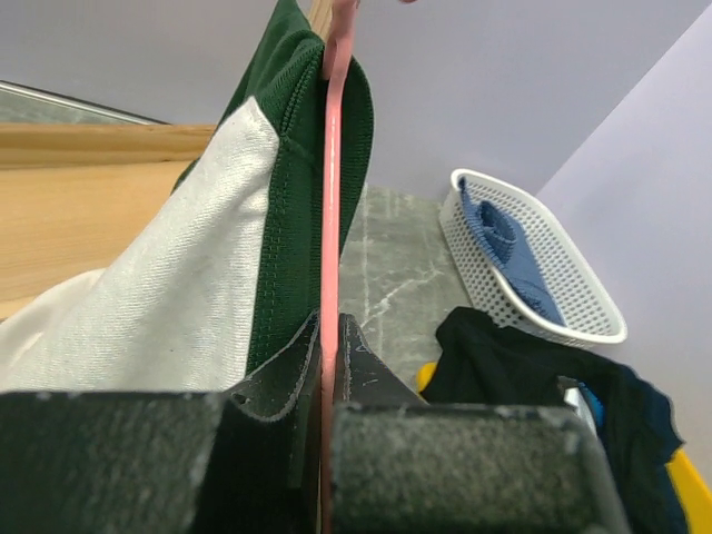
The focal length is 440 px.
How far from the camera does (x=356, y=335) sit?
0.387ft

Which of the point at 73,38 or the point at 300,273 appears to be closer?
the point at 300,273

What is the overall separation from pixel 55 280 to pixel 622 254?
0.782 metres

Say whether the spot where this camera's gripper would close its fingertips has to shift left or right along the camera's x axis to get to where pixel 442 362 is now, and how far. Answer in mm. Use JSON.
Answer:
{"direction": "right", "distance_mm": 94}

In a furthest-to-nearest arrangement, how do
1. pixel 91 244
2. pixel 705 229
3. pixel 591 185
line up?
pixel 591 185, pixel 705 229, pixel 91 244

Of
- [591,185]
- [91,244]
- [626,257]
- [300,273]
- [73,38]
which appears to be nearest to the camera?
[300,273]

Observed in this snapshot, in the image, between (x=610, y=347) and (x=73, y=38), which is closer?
(x=73, y=38)

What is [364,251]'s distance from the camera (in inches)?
24.90

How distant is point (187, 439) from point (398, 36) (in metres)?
0.678

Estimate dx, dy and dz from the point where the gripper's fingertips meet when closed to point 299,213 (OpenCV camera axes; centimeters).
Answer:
(-1.3, -3.7, 0.3)

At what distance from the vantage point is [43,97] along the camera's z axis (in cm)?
56.4

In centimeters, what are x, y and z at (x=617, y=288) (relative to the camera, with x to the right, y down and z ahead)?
(43.3, 3.1, 70.9)

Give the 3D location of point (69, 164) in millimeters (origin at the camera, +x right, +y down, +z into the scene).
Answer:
(-323, -120, 488)

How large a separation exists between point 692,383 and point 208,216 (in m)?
0.708

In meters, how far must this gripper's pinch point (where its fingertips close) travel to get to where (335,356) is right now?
0.046

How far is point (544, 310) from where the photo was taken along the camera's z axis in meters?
0.655

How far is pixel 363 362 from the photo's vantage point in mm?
97

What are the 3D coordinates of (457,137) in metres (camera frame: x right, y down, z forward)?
(0.179, -0.230, 0.754)

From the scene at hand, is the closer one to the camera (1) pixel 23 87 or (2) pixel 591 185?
(1) pixel 23 87

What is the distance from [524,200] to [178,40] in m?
0.639

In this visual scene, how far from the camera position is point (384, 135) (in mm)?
723

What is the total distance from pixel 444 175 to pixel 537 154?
181mm

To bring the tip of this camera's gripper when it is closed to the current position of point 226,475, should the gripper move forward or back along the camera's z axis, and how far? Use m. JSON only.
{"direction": "back", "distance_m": 0.111}

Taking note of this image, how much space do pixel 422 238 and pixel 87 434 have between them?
71.2 cm

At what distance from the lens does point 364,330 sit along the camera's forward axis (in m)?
0.527

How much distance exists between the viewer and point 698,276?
60.9 centimetres

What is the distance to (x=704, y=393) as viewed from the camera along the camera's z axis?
1.907 ft
